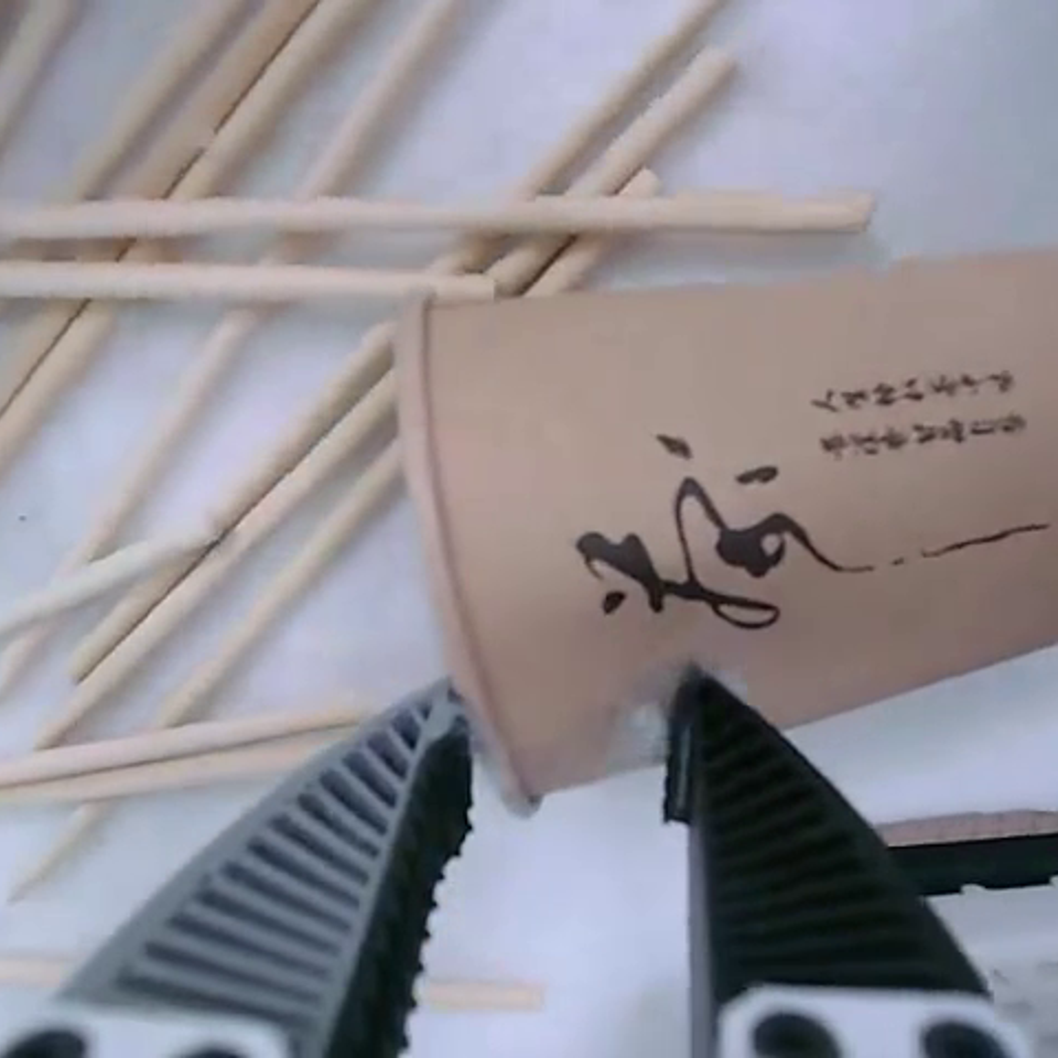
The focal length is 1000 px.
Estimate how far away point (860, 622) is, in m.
0.12
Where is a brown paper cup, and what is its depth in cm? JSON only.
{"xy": [840, 494], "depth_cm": 11.8}
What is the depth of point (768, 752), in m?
0.11
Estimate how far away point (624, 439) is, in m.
0.12
